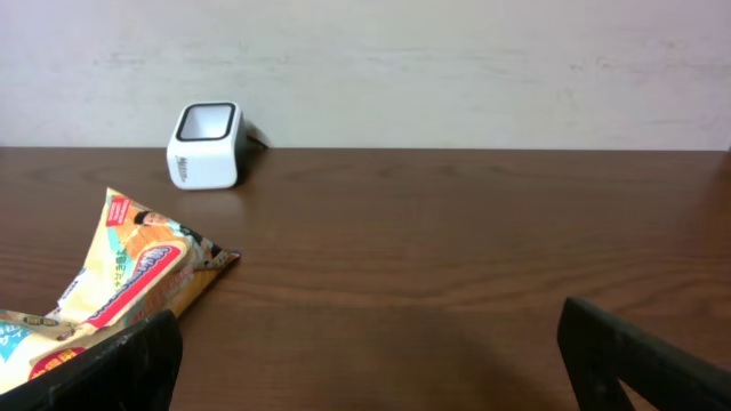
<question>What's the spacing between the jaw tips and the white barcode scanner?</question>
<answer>43.2 centimetres</answer>
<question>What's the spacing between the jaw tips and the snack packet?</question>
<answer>25.3 centimetres</answer>
